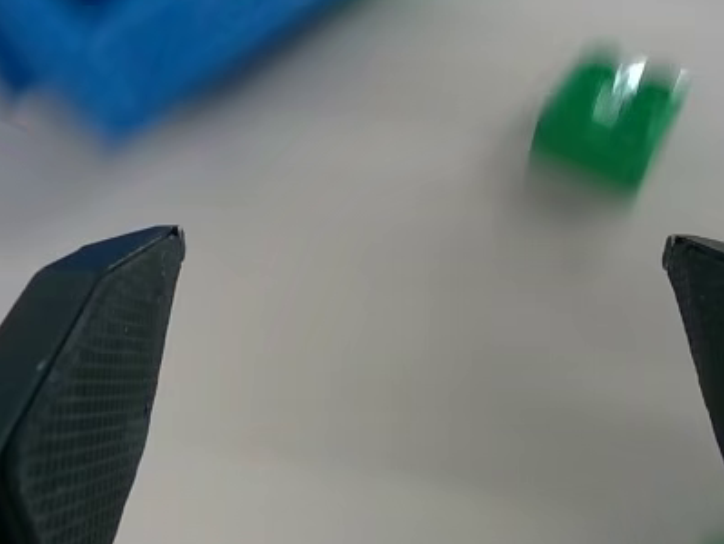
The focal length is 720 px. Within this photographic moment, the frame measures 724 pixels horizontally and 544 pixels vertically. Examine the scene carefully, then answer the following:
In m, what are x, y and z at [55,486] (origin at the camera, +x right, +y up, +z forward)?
(-0.027, -0.019, 0.066)

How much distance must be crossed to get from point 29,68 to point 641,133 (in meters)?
0.170

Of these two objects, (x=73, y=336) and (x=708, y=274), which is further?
(x=708, y=274)

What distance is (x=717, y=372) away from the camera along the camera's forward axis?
0.288 ft

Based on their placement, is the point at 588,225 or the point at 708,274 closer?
the point at 708,274

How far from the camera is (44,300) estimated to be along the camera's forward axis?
7.3 cm

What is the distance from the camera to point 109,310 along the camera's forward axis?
0.076 metres

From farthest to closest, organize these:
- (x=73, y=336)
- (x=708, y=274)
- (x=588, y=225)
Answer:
(x=588, y=225), (x=708, y=274), (x=73, y=336)

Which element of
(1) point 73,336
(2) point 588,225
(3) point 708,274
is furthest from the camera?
(2) point 588,225

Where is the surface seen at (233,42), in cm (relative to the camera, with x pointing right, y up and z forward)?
(-3.6, 6.4, 19.5)

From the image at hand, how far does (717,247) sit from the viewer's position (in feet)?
0.305

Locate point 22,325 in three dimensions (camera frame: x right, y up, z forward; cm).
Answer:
(-3.3, -0.5, 6.9)

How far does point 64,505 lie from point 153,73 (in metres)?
0.142

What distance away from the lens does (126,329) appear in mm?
80

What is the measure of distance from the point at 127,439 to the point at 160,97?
0.128 metres

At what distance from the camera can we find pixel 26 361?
0.065 m

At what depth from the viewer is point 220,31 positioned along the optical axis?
0.192 m

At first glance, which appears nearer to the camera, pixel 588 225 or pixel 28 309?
pixel 28 309

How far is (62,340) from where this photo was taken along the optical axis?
67mm

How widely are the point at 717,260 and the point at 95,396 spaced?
7.5 cm

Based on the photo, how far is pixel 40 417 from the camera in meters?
0.063

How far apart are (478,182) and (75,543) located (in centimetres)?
14.9
